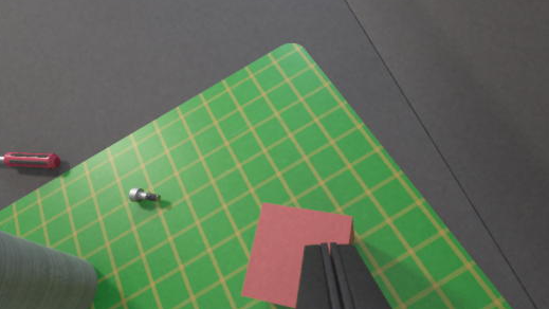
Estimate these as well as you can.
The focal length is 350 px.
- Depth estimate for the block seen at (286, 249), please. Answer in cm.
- 19.0 cm
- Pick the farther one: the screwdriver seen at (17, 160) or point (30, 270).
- The screwdriver seen at (17, 160)
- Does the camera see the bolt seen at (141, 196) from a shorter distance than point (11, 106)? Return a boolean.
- True
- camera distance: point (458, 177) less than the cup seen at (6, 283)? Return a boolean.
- False
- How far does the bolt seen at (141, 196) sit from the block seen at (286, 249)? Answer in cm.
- 14.0 cm
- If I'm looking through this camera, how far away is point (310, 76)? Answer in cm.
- 29.5 cm
